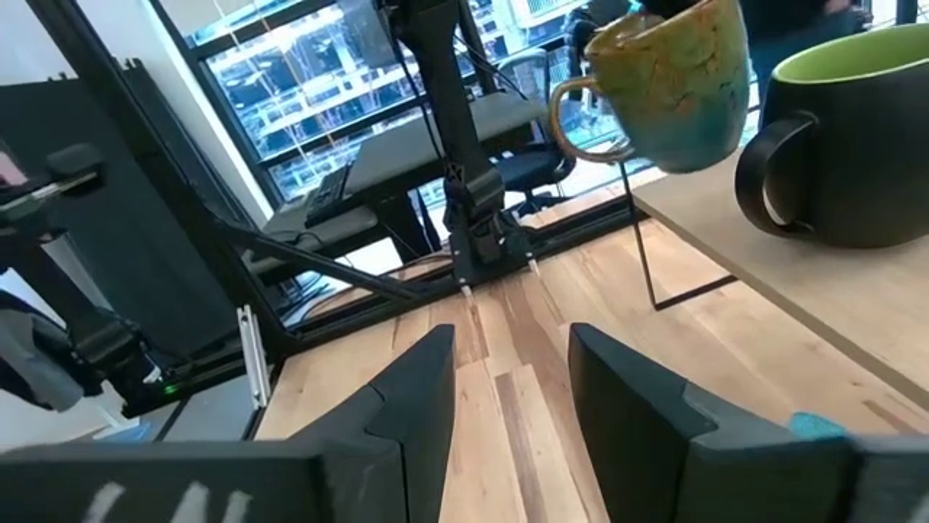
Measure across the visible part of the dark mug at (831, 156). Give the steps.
True size ≈ 12.6 cm
Edges: (831, 42), (831, 244)
Apparent size = 244 - 42 = 202 px
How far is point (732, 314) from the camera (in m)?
0.48
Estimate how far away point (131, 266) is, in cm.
271.1
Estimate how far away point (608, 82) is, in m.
0.33
